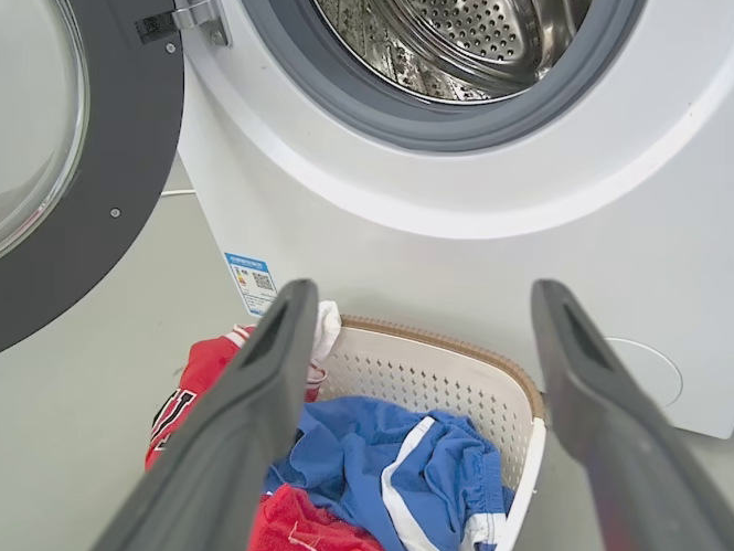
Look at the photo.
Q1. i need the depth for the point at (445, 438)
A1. 52.5 centimeters.

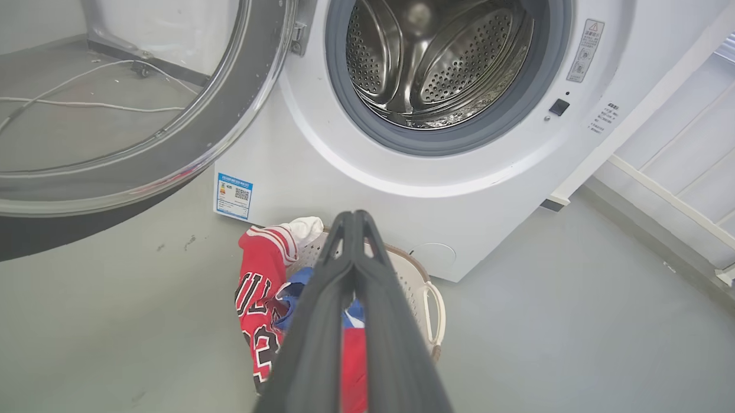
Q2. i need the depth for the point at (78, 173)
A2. 22.9 centimeters.

